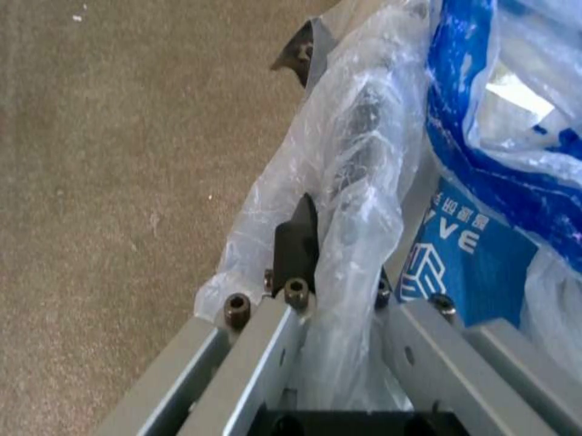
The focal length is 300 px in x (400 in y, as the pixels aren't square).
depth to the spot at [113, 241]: 39 cm
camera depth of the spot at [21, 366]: 34 cm
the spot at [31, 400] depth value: 33 cm
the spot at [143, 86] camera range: 45 cm
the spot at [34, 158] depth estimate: 39 cm
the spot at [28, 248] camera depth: 37 cm
